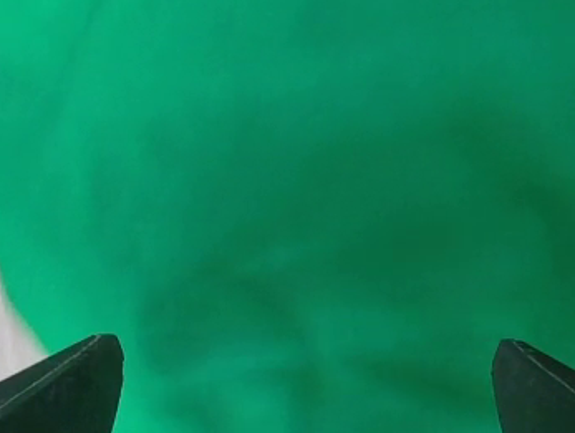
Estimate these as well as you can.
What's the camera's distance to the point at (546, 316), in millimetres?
151mm

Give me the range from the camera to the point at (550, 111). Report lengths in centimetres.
13.8cm

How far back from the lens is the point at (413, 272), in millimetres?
154mm

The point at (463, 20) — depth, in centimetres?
14.1cm

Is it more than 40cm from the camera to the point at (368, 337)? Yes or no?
no

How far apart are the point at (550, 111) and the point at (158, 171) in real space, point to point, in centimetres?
9.5cm

